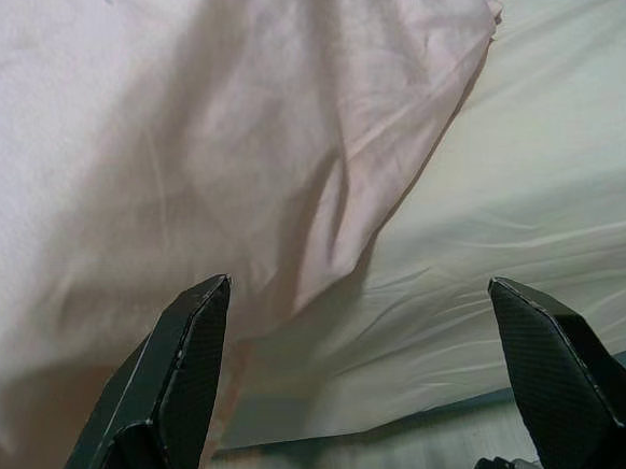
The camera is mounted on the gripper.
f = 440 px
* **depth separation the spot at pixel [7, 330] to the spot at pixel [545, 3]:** 0.204 metres
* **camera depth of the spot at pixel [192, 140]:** 0.155 metres
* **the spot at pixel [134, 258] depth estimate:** 0.133 metres
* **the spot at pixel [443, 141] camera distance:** 0.264 metres
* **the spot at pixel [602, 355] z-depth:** 0.078 metres
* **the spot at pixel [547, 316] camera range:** 0.087 metres
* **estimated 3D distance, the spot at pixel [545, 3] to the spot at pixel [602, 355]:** 0.326 metres
